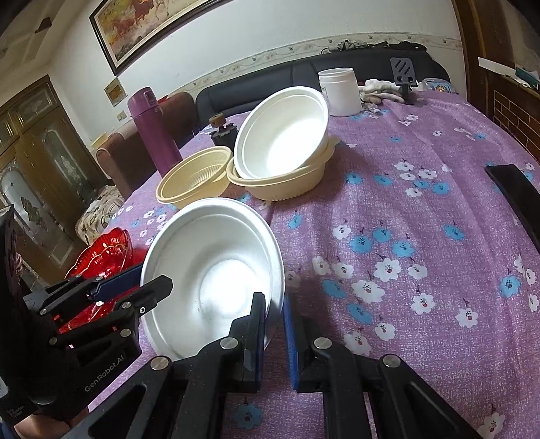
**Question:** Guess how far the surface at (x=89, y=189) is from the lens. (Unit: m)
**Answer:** 2.564 m.

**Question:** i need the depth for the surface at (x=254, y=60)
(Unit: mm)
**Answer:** 1454 mm.

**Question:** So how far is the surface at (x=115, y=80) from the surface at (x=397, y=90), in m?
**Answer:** 2.694 m.

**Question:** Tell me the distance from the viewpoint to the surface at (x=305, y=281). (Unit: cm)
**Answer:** 19.4 cm.

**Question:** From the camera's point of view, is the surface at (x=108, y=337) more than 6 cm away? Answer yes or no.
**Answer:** Yes.

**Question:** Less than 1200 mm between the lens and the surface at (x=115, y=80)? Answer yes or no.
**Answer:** No.

